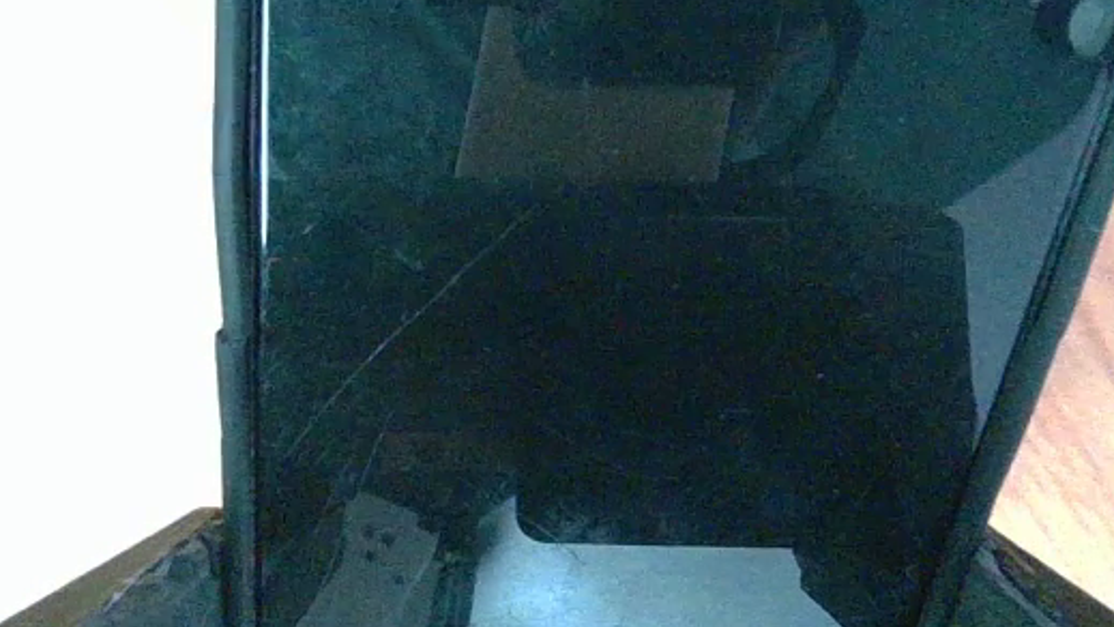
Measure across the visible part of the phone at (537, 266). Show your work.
Actual size ≈ 8.3 cm
Opposite edges: (222, 266), (1085, 266)
Size in pixels = 1085 − 222 = 863 px
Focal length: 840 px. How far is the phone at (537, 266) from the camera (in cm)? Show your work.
Depth = focal length × actual size / size in pixels = 840 × 8.3 / 863 = 8.1 cm
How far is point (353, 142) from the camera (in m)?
0.073
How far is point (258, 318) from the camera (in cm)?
7.8
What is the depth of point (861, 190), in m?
0.078
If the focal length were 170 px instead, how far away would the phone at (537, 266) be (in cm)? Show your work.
Depth = focal length × actual size / size in pixels = 170 × 8.3 / 863 = 1.6 cm
